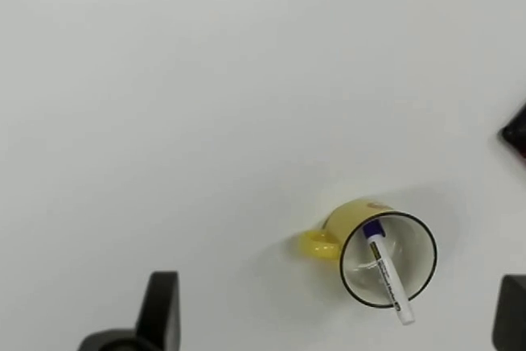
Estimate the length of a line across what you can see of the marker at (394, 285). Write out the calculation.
Real size ≈ 10.8 cm
Endpoints: (369, 221), (409, 323)
Size in the image = sqrt((409 - 369)^2 + (323 - 221)^2) = 110 px
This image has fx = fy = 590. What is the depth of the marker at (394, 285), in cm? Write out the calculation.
Distance = focal length * real size / size in the image = 590 * 10.8 / 110 = 57.9 cm
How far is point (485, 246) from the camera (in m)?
0.663
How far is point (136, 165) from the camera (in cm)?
59.1
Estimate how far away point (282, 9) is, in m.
0.570
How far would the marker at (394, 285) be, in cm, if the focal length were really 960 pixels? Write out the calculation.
Distance = focal length * real size / size in the image = 960 * 10.8 / 110 = 94.3 cm
